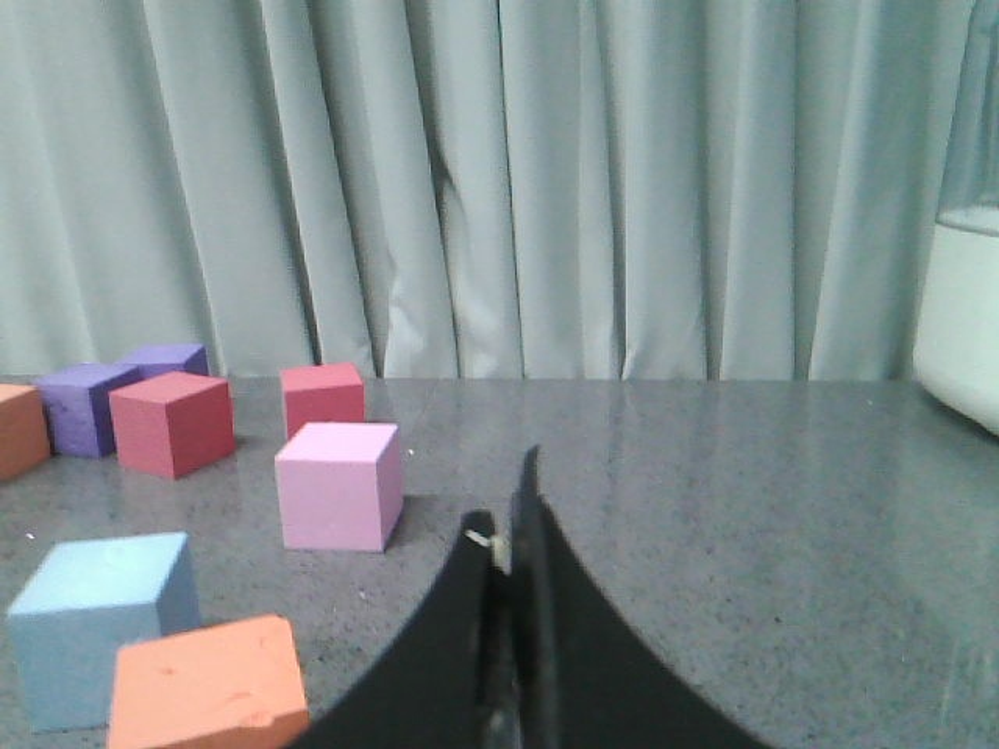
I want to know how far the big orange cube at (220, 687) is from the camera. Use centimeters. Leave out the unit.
27.3
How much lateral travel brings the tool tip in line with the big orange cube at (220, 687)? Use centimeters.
left by 10.0
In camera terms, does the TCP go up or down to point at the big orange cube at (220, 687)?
down
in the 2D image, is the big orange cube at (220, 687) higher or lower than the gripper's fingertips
lower
